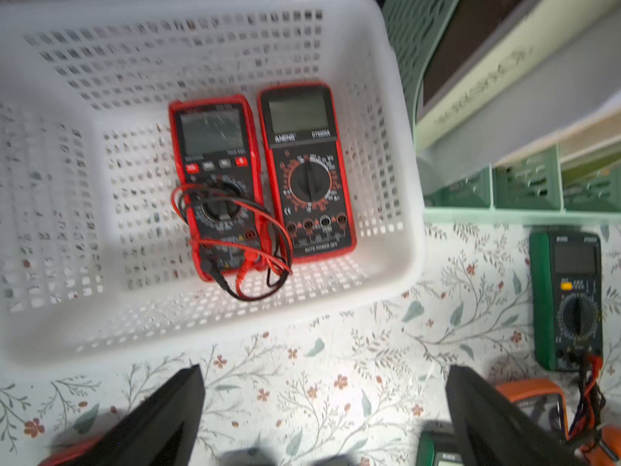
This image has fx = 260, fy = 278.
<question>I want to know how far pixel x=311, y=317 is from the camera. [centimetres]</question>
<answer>Its depth is about 21.2 cm.</answer>
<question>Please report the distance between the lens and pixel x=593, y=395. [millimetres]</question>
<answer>I'd say 314 mm.</answer>
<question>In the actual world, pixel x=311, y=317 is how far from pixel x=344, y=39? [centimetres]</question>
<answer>approx 25.2 cm</answer>
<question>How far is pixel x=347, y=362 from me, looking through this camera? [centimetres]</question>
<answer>I'd estimate 31.6 cm.</answer>
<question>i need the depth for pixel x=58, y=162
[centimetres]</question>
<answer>Maybe 25.3 cm.</answer>
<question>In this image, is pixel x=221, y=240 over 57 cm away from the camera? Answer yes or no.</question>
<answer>No.</answer>
